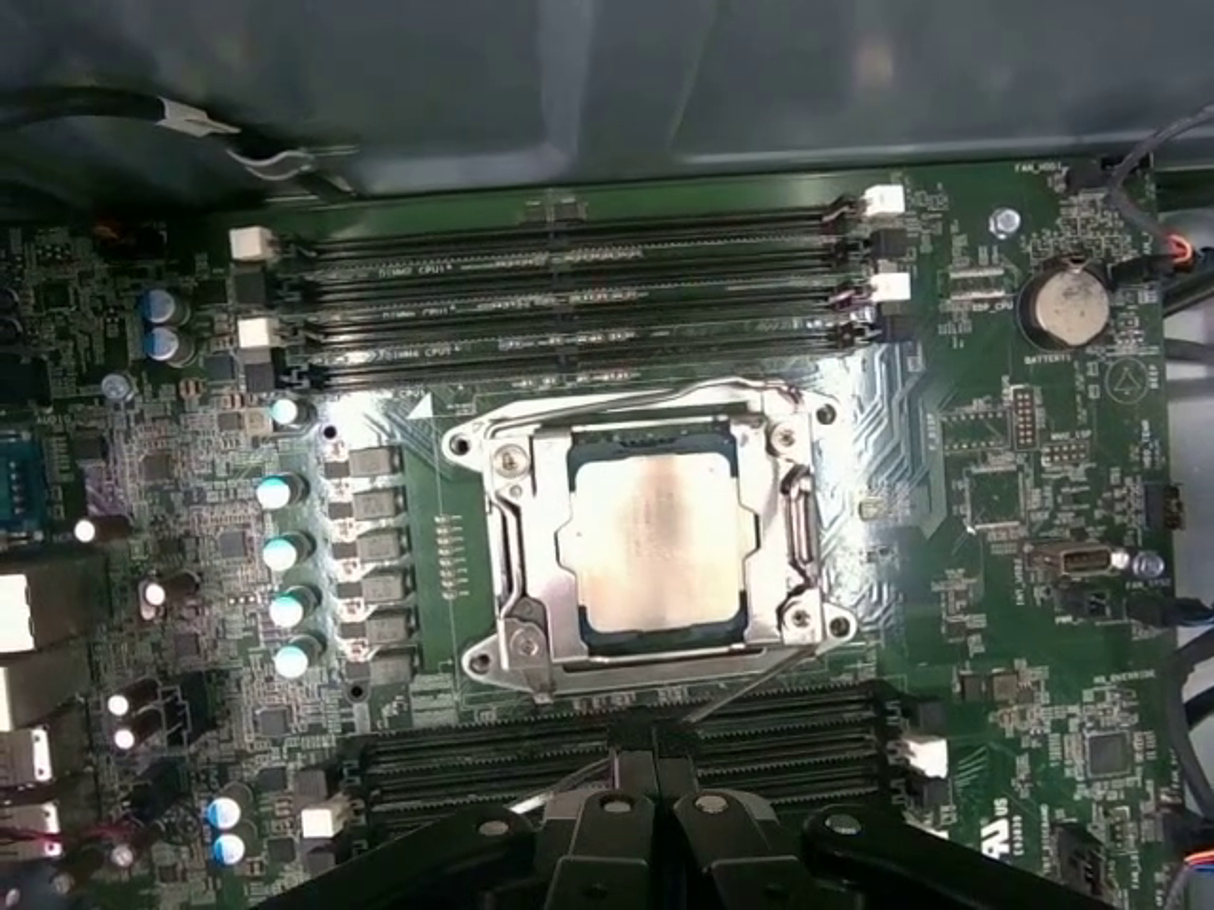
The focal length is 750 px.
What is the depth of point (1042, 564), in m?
0.20
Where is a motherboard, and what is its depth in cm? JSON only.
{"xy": [393, 493], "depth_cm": 18.6}
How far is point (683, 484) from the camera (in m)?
0.19
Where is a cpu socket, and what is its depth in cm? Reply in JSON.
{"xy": [651, 512], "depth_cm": 18.8}
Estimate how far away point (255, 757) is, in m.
0.19
